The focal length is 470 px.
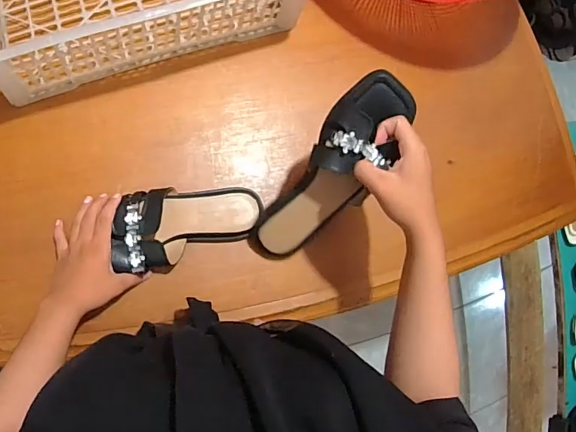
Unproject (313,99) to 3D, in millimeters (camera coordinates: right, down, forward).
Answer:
(38, -159, 636)

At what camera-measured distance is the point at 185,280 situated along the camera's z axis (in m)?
0.573

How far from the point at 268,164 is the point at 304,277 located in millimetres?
154

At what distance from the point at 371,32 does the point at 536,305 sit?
1.090 m

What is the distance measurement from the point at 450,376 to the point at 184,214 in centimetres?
35.9

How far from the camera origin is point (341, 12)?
0.666 metres

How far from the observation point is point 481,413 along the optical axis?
1.418 m

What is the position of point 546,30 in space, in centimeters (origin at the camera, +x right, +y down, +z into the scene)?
(108.8, -64.8, 155.7)

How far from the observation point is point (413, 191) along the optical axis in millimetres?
443

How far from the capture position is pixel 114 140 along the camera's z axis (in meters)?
0.563

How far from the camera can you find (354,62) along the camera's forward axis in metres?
0.664

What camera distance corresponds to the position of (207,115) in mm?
599

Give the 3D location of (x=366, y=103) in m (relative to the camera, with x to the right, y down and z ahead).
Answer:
(0.083, -0.111, 0.468)

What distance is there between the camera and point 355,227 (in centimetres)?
60.5

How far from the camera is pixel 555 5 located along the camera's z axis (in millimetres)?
1479
